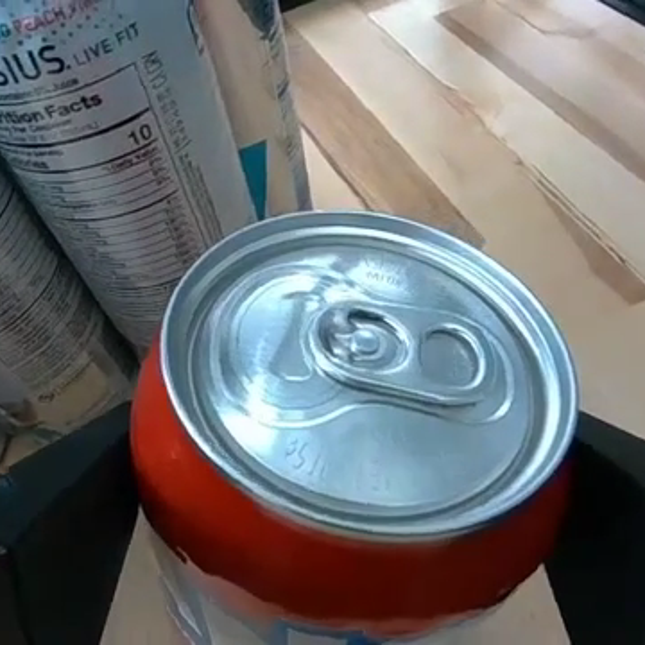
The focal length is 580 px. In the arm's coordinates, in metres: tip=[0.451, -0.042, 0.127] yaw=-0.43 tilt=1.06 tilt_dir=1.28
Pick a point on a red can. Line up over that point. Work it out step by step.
Red can: pixel (369, 375)
Spot straight below the gripper: (309, 428)
Error right in the image ≈ 0.013 m
Error up in the image ≈ -0.011 m (as if seen from straight overhead; perspective puts the point's pixel above the landing spot)
Image right, in the arm's axes = (cos(yaw), sin(yaw)) = (cos(-0.43), sin(-0.43)) = (0.909, -0.417)
Image up, in the arm's axes = (-sin(yaw), cos(yaw)) = (0.417, 0.909)
Move = error right · image right + error up · image up = 0.013 · (0.909, -0.417) + (-0.011) · (0.417, 0.909) = (0.007, -0.015) m
Target = tip + move = (0.451, -0.042) + (0.007, -0.015) = (0.458, -0.057) m
Distance to move = √(0.007² + (-0.015)²) = 0.017 m
Lined up to begin with (within 0.02 m)? 0.017 < 0.02, so yes
